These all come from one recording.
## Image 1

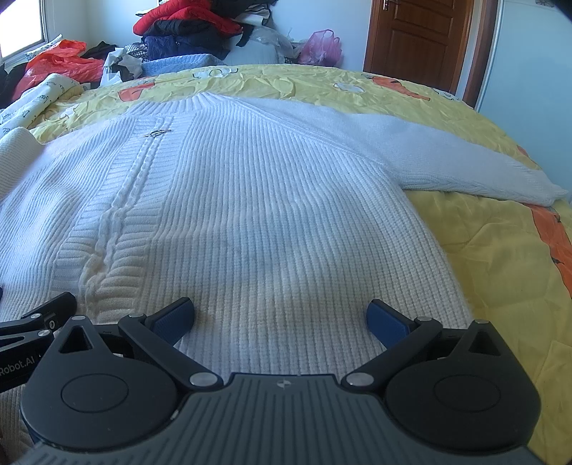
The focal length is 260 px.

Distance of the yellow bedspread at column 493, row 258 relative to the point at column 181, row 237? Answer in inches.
approx 9.9 in
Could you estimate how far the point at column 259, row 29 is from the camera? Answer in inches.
54.1 in or so.
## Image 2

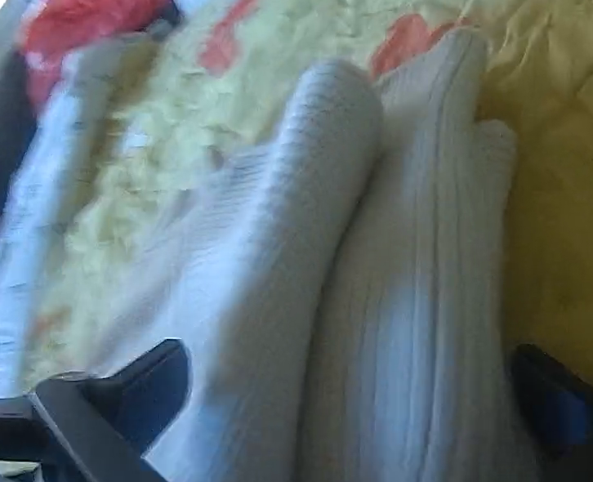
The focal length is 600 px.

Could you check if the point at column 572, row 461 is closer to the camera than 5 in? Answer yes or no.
Yes
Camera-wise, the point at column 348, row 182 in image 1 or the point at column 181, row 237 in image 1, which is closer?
The point at column 181, row 237 in image 1, I think.
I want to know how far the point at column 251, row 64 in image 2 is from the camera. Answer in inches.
The depth is 17.4 in.
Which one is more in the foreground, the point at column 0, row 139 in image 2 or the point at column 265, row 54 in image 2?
The point at column 265, row 54 in image 2 is nearer.
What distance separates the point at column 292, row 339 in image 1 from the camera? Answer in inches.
Close to 5.2 in.
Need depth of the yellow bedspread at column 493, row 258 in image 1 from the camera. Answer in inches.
Somewhere near 6.8 in.
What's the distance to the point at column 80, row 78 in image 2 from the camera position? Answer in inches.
About 29.3 in.
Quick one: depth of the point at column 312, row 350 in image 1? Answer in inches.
About 5.0 in from the camera.
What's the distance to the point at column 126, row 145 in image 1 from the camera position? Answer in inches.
Maybe 10.6 in.
